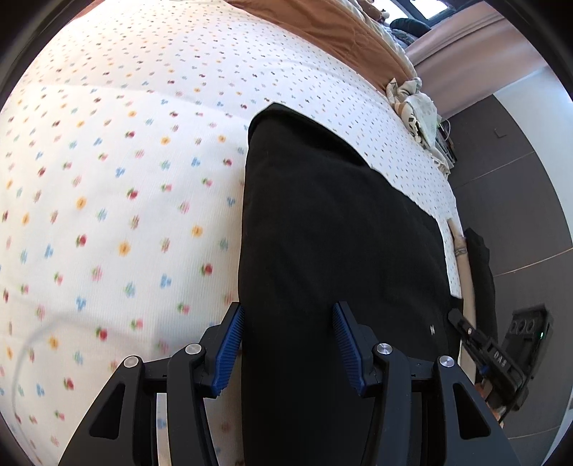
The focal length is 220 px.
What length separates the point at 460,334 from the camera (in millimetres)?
197

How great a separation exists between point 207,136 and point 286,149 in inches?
2.88

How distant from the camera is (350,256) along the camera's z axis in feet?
0.490

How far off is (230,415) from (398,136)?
0.605 metres

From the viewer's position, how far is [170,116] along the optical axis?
0.145 metres

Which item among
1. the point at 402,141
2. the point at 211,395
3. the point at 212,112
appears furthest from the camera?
the point at 402,141

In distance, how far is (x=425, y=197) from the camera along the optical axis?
40.8 centimetres

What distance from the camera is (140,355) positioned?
9.5 centimetres

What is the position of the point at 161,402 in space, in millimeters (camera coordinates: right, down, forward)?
(-75, 91, 91)

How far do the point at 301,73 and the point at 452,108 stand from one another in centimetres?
177.0

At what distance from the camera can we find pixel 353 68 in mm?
475

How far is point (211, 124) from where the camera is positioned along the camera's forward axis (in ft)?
0.547

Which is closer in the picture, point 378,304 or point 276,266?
point 276,266

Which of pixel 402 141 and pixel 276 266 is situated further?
pixel 402 141

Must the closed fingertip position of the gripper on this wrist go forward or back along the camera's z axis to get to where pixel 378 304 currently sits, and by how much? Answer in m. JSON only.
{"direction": "forward", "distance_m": 0.024}

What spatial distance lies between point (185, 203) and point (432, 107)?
0.942 m

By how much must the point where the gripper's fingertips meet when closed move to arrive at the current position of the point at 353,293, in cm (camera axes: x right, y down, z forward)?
(4.5, -0.5, 1.2)

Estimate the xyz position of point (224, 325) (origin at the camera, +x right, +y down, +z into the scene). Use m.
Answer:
(-0.029, 0.035, 0.092)

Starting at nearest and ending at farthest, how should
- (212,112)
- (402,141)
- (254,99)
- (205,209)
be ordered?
(205,209) < (212,112) < (254,99) < (402,141)

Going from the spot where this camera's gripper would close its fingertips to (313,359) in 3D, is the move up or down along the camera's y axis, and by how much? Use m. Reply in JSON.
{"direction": "down", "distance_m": 0.027}

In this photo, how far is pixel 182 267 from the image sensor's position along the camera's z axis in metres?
0.125

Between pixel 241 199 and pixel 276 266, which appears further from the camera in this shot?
pixel 241 199

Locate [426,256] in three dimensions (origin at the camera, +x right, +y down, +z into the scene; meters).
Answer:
(0.146, 0.008, 0.199)

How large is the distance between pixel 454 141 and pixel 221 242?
2005 millimetres

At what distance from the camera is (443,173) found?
0.624 meters

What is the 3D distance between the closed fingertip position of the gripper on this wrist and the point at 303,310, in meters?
0.017

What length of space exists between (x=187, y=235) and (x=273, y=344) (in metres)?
0.086
